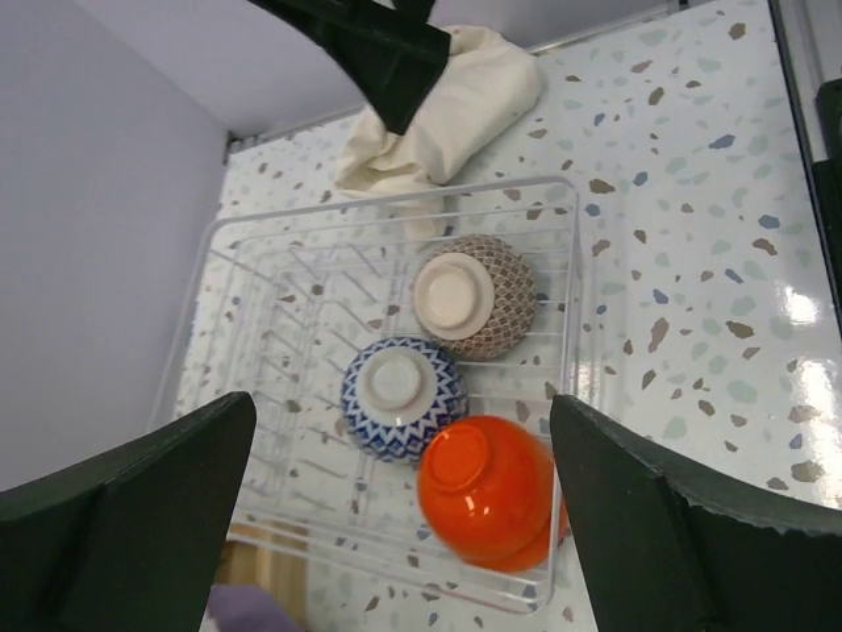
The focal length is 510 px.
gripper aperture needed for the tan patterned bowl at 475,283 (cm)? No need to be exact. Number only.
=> 11
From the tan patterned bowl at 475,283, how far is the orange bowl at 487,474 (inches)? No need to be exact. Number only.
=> 6
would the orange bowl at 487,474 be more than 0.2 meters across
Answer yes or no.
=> No.
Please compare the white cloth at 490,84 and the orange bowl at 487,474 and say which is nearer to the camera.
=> orange bowl
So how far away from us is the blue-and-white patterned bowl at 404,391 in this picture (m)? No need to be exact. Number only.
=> 0.41
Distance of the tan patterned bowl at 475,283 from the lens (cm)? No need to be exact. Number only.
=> 42
